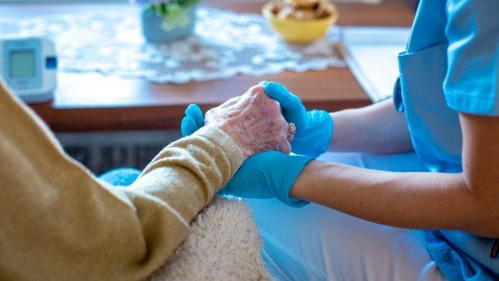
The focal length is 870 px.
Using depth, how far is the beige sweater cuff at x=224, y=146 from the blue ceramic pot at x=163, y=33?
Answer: 71.2 centimetres
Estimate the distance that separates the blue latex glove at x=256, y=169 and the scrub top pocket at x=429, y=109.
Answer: 24.8 centimetres
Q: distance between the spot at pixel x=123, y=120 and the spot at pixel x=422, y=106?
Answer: 61.2 centimetres
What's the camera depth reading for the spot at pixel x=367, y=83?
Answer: 166.6 centimetres
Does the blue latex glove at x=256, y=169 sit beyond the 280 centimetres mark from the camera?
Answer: No
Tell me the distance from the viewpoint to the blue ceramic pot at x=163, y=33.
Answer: 179.6 centimetres
